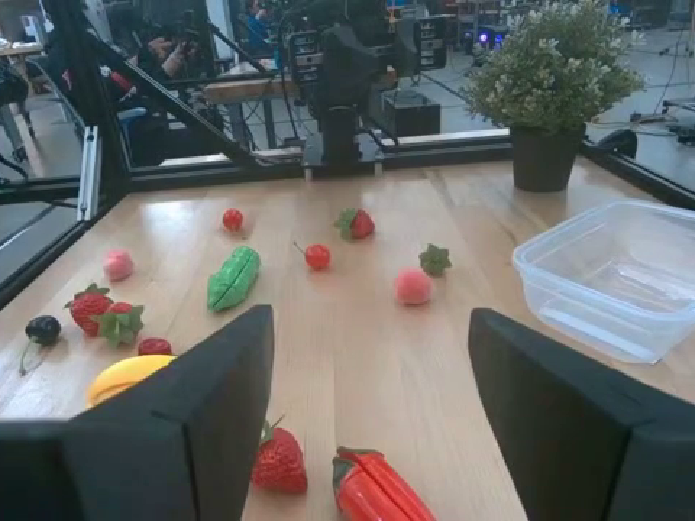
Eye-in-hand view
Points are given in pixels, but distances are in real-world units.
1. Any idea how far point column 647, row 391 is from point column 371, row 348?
11.5 inches.
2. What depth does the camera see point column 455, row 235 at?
20.4 inches.
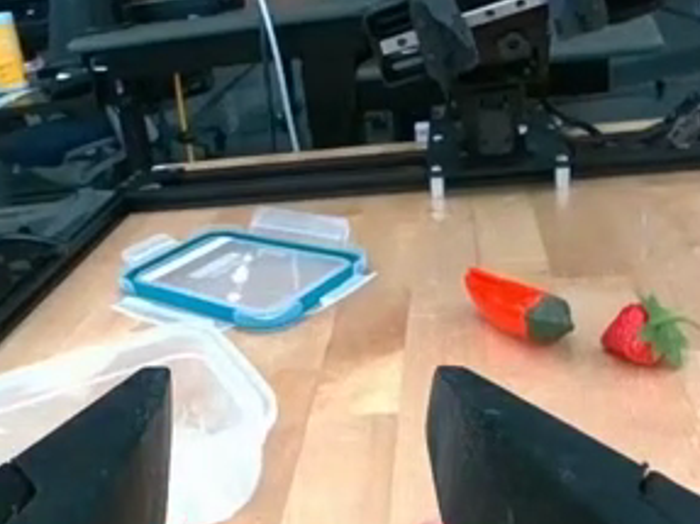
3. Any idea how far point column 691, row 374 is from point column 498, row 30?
10.4 inches.
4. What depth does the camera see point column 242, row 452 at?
13.6 inches.
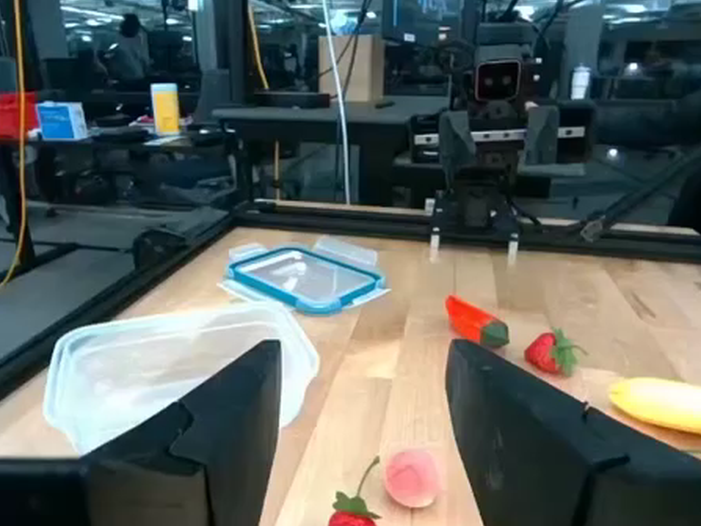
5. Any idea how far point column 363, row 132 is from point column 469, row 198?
15.5 inches.
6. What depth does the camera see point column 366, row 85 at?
51.2 inches.
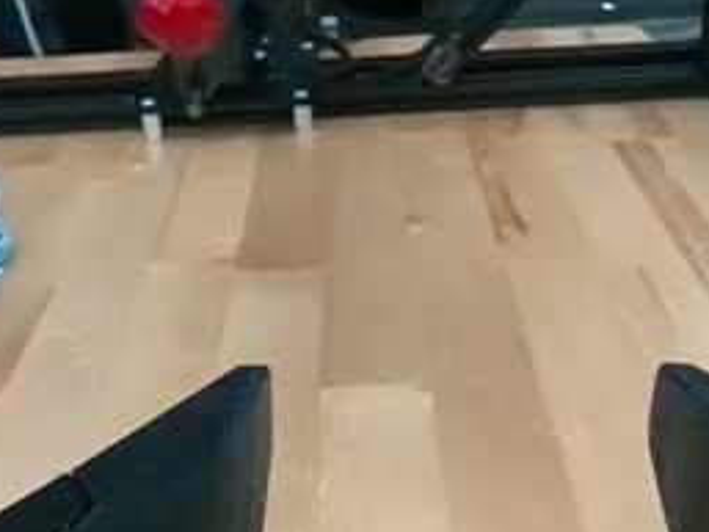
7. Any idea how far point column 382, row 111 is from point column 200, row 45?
14.6 inches.
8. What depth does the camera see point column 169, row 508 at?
2.8 inches.
